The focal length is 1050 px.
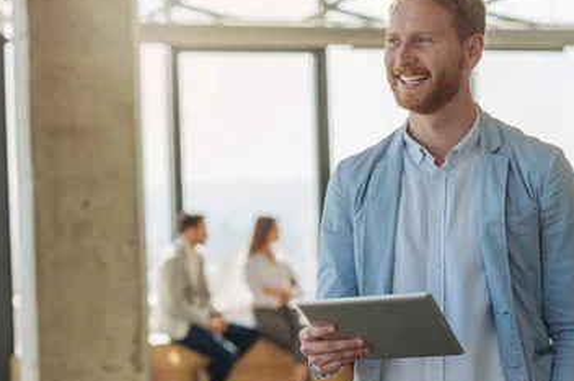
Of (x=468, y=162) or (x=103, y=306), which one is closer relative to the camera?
(x=468, y=162)

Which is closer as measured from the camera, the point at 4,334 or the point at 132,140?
the point at 132,140

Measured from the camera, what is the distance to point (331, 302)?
1781 mm

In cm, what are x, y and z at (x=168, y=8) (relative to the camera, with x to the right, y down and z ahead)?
(-93, -144, 827)

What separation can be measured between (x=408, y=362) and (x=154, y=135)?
22.4 ft

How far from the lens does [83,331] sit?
4634mm

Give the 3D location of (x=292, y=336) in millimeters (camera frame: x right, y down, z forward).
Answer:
(44, 1135, 8107)

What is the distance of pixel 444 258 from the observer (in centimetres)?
195

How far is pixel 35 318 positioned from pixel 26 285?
15 cm

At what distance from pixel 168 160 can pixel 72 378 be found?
13.6ft

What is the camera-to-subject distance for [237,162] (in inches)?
343

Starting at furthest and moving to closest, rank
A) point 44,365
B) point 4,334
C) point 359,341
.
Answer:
point 4,334, point 44,365, point 359,341

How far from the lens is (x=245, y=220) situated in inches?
340

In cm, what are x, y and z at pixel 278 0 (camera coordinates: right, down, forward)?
(-7, -157, 868)

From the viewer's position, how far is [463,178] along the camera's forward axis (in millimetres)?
1976

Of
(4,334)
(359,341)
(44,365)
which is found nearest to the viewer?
(359,341)

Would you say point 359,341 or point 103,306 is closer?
point 359,341

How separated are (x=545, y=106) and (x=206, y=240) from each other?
3.36 meters

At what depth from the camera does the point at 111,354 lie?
4650 millimetres

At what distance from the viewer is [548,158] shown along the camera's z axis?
193 cm

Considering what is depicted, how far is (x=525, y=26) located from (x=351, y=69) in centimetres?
152

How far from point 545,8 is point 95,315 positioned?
592 cm

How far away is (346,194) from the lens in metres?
2.06
